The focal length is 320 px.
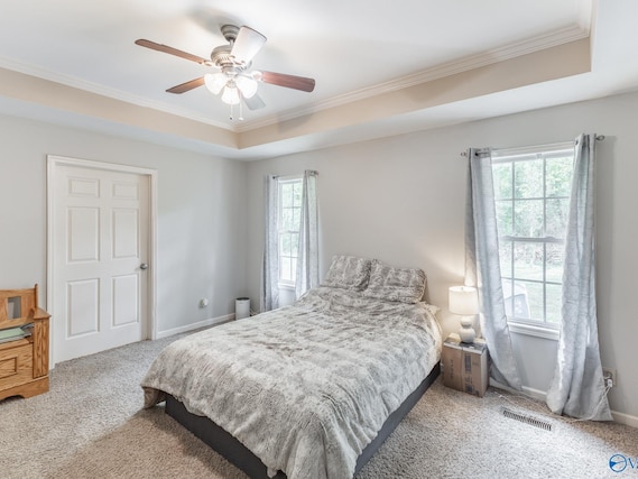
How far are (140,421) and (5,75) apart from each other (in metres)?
2.81

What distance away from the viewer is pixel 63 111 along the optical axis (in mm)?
2766

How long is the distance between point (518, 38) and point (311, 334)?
2.53 m

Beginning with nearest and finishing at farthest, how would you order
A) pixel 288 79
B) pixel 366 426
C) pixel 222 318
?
1. pixel 366 426
2. pixel 288 79
3. pixel 222 318

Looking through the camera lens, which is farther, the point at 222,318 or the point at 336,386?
the point at 222,318

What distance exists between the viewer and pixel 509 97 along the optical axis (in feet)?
7.86

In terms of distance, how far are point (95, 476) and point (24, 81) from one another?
2.90 metres

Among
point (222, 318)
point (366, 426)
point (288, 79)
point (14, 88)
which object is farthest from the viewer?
point (222, 318)

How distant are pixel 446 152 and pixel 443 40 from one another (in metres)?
1.12

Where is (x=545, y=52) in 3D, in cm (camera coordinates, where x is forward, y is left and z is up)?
(214, -152, 126)

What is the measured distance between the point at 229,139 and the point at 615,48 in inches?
141

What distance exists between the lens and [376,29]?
2.05 metres

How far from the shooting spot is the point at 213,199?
4511mm

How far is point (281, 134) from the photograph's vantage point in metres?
3.63

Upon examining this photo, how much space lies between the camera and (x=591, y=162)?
7.59 feet

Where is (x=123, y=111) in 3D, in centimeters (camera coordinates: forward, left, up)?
(309, 188, 124)

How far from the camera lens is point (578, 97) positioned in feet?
7.80

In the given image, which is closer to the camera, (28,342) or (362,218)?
(28,342)

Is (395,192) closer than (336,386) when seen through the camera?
No

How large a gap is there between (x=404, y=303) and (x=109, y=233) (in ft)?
10.8

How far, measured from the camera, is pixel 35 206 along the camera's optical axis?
118 inches

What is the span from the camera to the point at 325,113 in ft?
10.7

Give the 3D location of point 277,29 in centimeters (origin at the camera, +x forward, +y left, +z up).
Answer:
(206, 27, 135)
